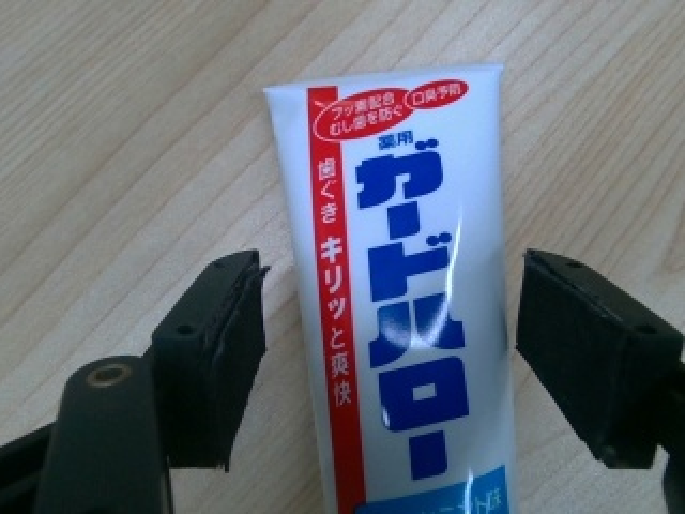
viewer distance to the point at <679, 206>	12.5 centimeters.
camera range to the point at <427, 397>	9.3 centimeters.
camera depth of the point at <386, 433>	9.2 centimeters.
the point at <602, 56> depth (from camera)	12.9 centimeters.
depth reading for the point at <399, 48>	13.1 centimeters.
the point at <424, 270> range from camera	10.0 centimeters.
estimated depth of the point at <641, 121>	12.7 centimeters.
